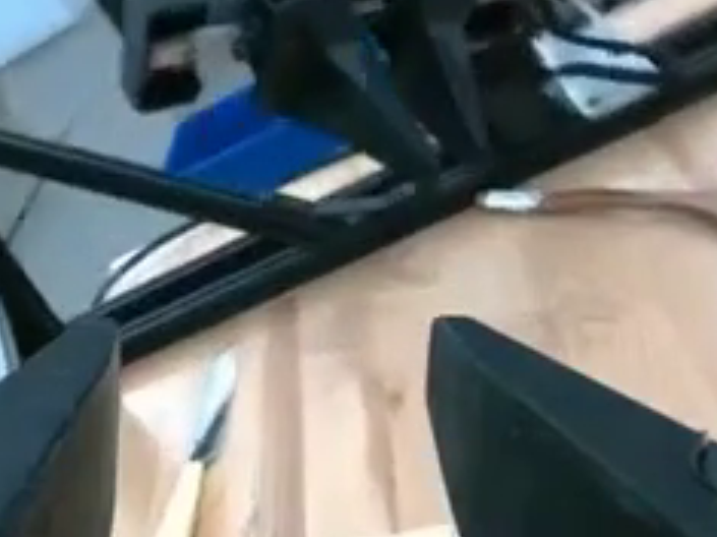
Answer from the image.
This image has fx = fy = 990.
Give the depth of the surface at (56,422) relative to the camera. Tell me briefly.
Depth: 7.7 centimetres.

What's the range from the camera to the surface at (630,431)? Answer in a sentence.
It's 8.1 centimetres away.

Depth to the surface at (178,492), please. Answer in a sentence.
The surface at (178,492) sits about 53.0 centimetres away.

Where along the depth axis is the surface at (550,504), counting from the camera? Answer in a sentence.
I'd say 8.4 centimetres.

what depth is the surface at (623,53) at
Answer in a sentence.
The surface at (623,53) sits about 66.0 centimetres away.

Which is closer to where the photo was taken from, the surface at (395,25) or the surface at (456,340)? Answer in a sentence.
The nearer one is the surface at (456,340).

